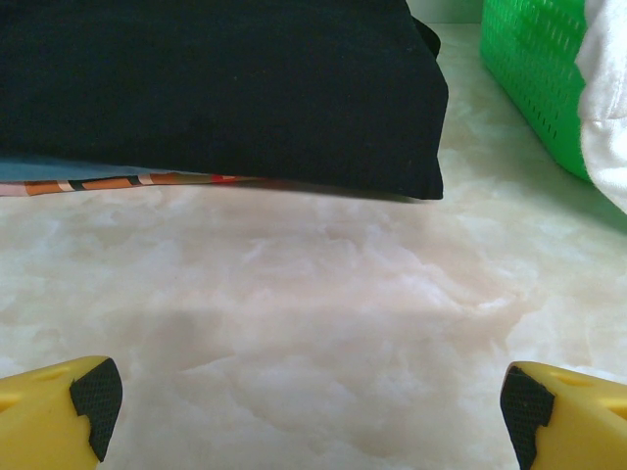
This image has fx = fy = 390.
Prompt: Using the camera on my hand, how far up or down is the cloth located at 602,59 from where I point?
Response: Up by 69 millimetres

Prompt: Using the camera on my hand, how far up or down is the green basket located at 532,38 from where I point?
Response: Up by 80 millimetres

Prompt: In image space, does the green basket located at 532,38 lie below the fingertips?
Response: No

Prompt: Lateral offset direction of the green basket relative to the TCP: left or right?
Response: Right

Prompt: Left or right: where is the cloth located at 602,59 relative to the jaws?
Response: Right

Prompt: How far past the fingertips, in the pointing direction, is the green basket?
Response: 207 millimetres

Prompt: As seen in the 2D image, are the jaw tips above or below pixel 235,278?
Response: Below

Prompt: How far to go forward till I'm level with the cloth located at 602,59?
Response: 94 millimetres

